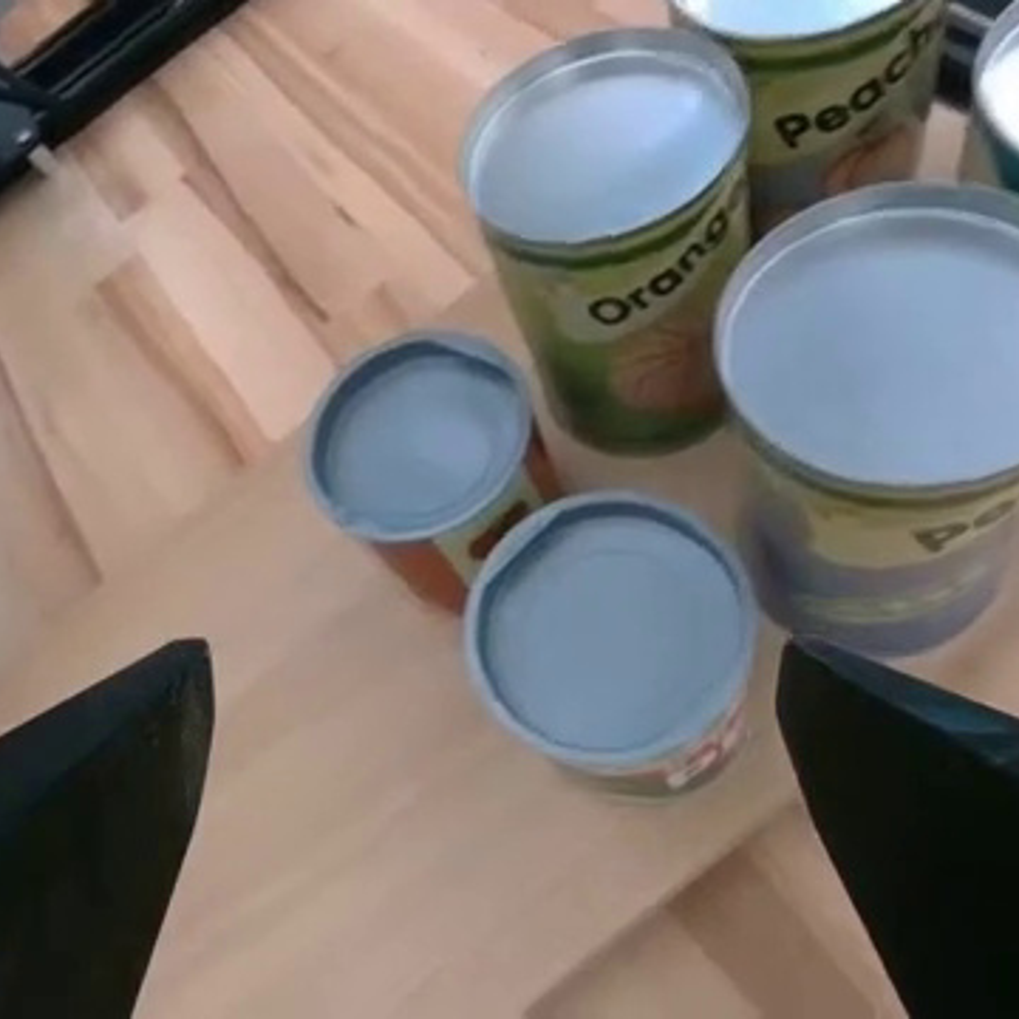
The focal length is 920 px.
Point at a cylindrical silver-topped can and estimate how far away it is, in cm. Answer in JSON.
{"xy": [924, 321], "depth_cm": 17.2}
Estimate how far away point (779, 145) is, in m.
0.236
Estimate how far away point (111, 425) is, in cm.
43.4
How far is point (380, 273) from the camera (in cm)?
41.9
